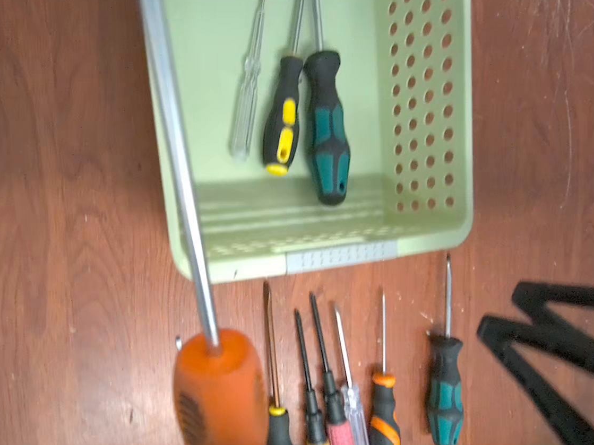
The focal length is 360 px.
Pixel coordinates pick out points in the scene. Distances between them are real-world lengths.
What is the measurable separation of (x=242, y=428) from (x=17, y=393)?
24.6cm

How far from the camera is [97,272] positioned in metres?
0.24

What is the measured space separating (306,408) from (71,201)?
0.797 feet

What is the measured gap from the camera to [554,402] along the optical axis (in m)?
0.18

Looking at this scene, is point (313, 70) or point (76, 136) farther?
point (313, 70)

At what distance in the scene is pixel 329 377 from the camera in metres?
0.31

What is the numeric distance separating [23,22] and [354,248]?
0.840 feet

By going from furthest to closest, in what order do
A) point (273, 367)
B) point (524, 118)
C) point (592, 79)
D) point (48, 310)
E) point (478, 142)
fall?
1. point (592, 79)
2. point (524, 118)
3. point (478, 142)
4. point (273, 367)
5. point (48, 310)

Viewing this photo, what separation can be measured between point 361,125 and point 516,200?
0.20 meters

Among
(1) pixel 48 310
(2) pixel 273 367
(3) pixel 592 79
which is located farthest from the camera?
(3) pixel 592 79

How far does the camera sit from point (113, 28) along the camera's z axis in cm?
24.6

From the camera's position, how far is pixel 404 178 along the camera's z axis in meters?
0.32

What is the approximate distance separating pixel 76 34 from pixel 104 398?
24.2 cm

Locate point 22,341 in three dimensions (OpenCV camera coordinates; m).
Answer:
(-0.189, 0.076, 0.215)

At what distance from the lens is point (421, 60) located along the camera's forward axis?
11.74 inches

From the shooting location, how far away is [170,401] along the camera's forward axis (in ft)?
0.84

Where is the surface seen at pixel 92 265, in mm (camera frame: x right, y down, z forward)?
(-147, 29, 236)

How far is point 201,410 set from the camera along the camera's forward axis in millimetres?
63

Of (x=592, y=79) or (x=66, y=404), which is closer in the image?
(x=66, y=404)

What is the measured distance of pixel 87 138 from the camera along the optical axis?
0.778 ft

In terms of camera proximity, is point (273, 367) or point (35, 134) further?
point (273, 367)

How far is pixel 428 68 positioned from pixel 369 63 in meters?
0.06

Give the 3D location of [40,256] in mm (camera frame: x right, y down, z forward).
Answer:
(-177, 22, 222)
